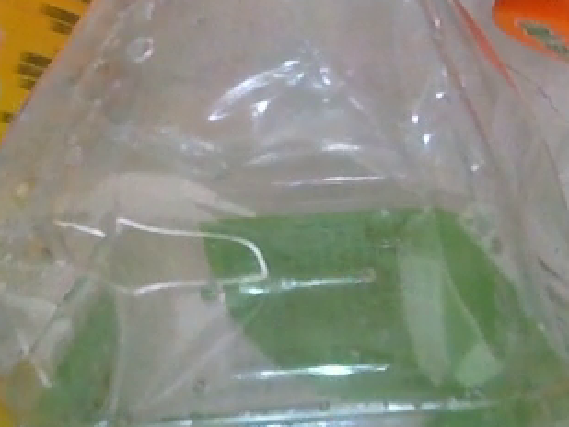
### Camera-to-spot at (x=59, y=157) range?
7.5 cm.

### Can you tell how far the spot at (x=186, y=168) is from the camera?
6.9 cm.

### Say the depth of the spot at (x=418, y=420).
5.6 cm.

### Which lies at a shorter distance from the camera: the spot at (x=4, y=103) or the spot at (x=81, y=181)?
The spot at (x=81, y=181).

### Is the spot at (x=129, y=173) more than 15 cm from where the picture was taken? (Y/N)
N.

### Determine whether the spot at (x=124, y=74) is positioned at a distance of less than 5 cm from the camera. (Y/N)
N.

